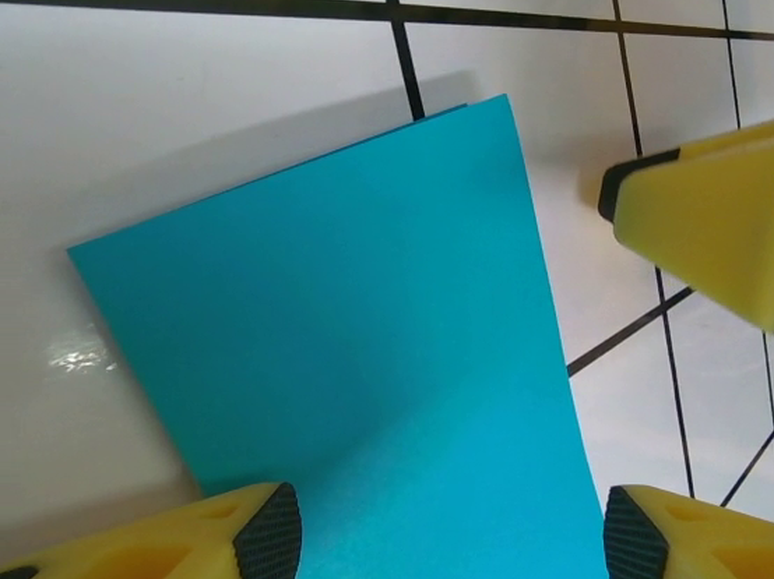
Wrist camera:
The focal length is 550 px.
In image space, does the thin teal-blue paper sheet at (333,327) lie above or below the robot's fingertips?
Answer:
Above.
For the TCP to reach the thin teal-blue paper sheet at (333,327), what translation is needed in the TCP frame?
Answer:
Left 2.3 centimeters, up 2.1 centimeters and forward 2.6 centimeters.
